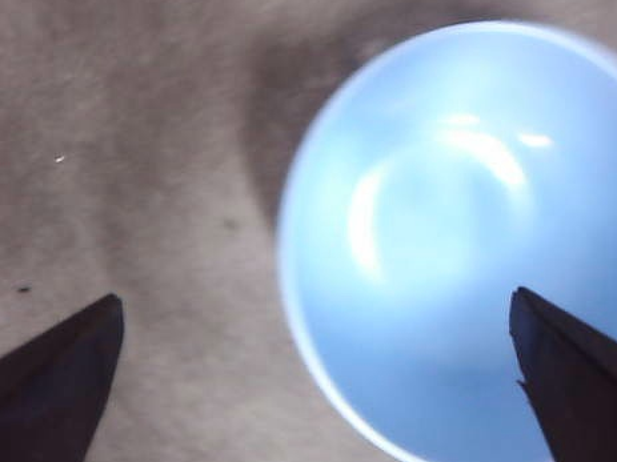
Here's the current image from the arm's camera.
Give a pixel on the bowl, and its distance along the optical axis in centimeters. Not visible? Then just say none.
[489, 244], 23 cm
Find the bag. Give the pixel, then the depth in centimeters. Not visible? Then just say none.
none
